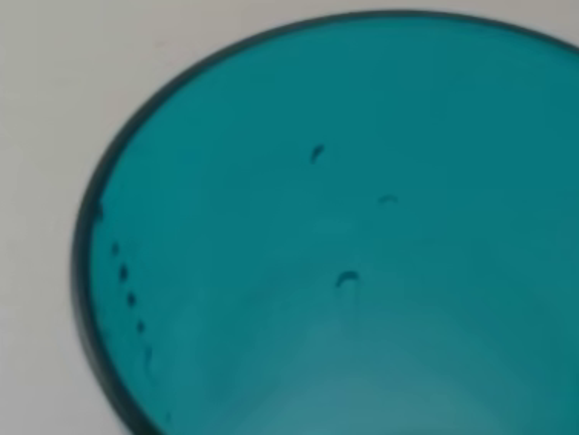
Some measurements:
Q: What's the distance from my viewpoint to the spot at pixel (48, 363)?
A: 21.2 centimetres
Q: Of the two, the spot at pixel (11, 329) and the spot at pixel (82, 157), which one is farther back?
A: the spot at pixel (82, 157)
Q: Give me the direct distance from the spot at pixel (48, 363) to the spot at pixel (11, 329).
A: 1.3 centimetres
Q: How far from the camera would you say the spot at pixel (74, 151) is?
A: 25.2 centimetres
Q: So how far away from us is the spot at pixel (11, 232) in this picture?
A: 23.5 centimetres
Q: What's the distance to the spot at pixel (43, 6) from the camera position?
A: 28.7 centimetres
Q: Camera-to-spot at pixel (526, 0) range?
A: 28.8 centimetres
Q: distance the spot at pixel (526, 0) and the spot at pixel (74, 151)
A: 14.2 centimetres
